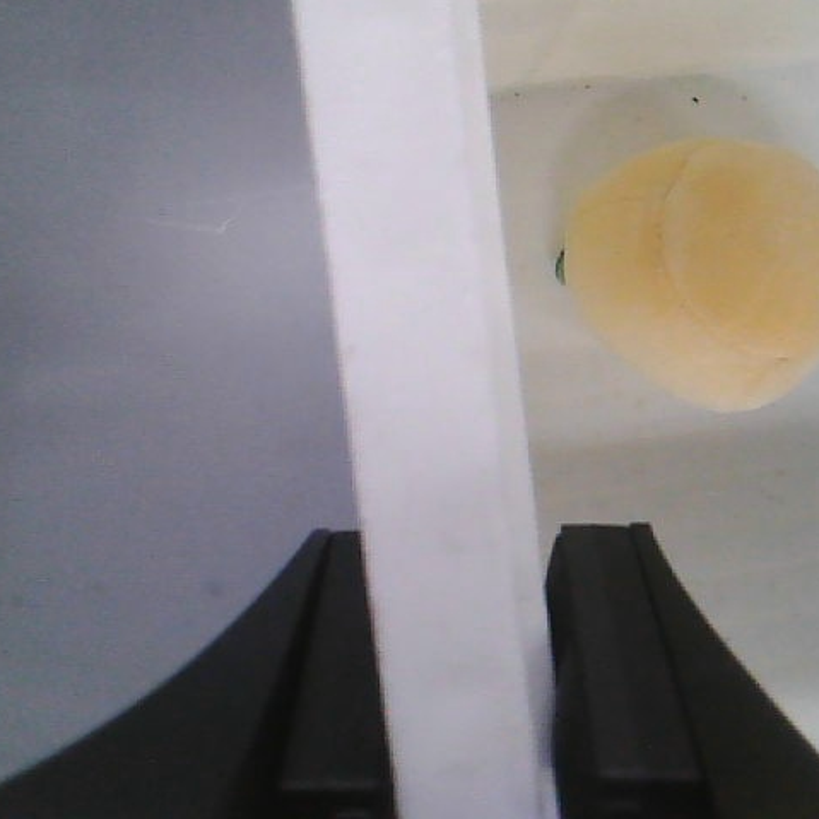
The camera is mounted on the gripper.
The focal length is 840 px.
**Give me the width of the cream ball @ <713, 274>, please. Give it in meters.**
0.082 meters

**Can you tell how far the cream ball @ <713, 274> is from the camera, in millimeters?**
236 millimeters

